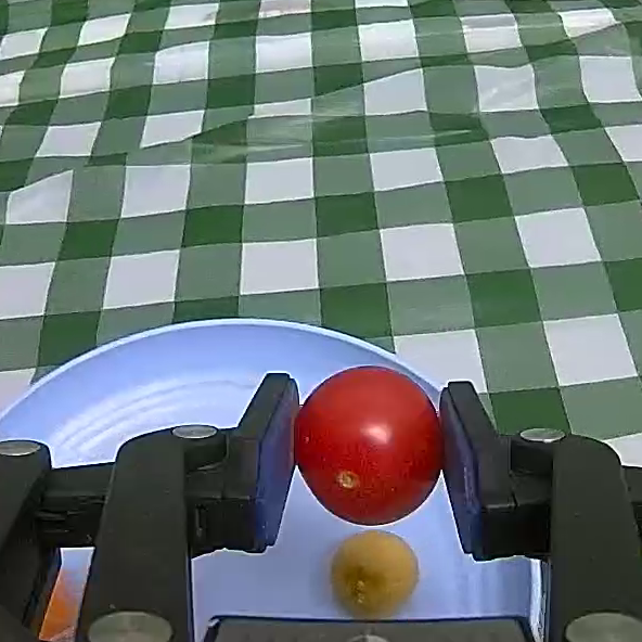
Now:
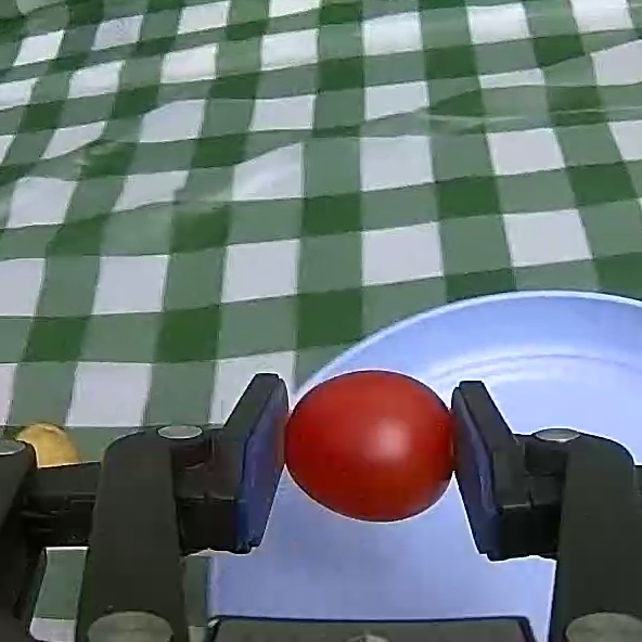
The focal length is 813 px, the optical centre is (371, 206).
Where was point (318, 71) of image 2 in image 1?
[108, 98]
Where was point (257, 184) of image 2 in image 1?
[29, 209]
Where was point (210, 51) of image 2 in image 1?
[18, 78]
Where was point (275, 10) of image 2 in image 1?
[85, 37]
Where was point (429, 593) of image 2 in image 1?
hidden
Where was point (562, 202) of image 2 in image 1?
[303, 231]
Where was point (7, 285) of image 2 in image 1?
out of view
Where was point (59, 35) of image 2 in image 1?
out of view
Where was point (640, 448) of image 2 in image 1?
hidden
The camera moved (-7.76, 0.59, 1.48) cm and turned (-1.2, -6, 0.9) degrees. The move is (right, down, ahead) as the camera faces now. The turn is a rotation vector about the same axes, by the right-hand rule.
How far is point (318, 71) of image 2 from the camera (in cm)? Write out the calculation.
Same point in image 1: (108, 98)
Lens distortion: too large to triangulate
Depth by eye ≈ 46.1 cm
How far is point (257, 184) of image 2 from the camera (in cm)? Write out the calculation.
Same point in image 1: (29, 209)
Lens distortion: too large to triangulate
Depth by eye ≈ 39.1 cm
